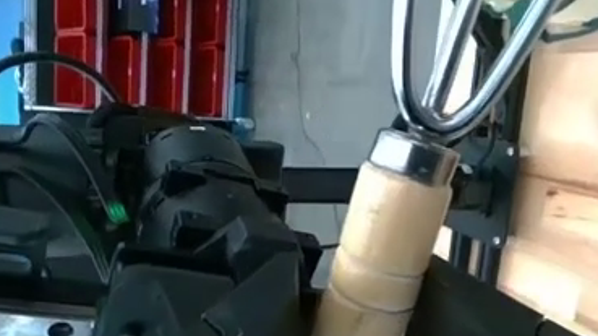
Q1. What left/right and up/down correction puts the metal collar at x=417, y=158 dead ahead of the jaws? [m] Roughly is fine. Use signs: + is left and down.
A1. (-0.01, -0.03)

Q2. What depth does the camera see the metal collar at x=417, y=158 at? [m] Roughly is fine.
A2. 0.09

